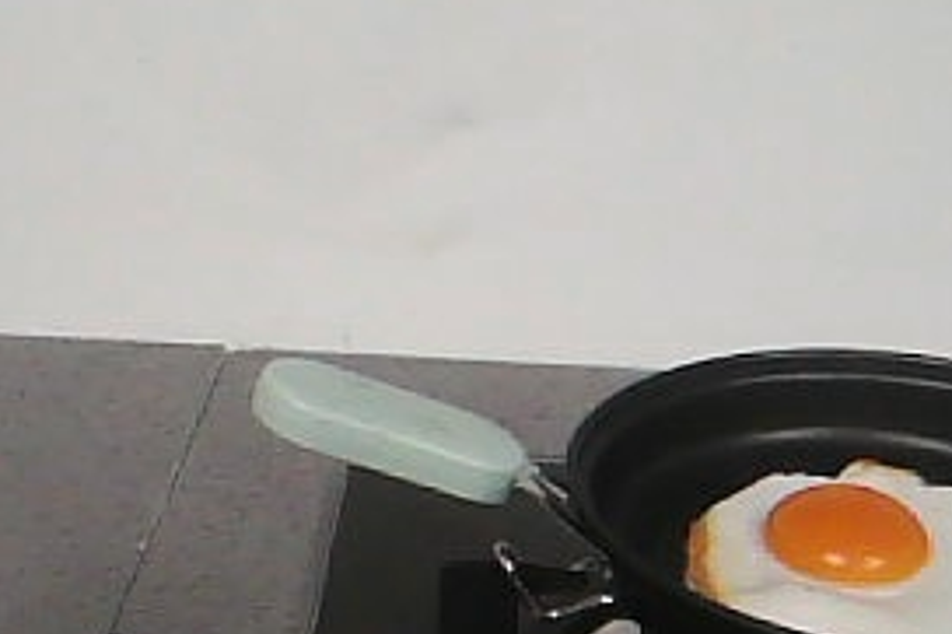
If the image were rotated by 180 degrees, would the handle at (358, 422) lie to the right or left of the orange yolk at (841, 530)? Right
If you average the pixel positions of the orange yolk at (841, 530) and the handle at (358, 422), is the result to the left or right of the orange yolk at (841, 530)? Left
